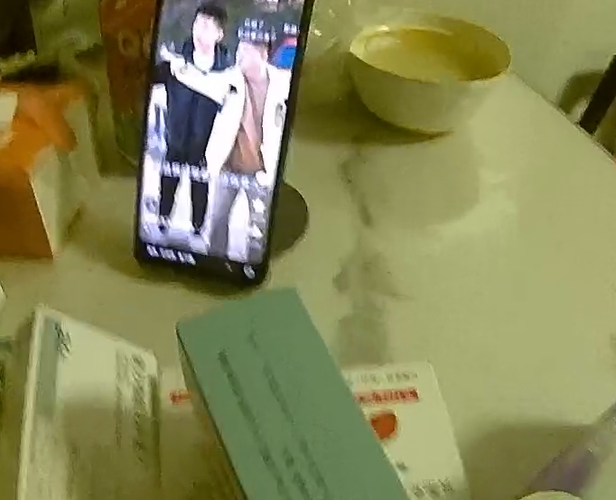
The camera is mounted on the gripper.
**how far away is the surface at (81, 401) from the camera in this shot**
Approximately 24.4 cm.

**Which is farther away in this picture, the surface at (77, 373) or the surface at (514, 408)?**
The surface at (514, 408) is farther.

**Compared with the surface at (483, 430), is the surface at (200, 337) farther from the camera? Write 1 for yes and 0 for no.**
0

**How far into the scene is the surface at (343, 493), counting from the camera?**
Its depth is about 16.2 cm.

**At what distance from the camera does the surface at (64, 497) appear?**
The camera is 20.8 cm from the surface at (64, 497).

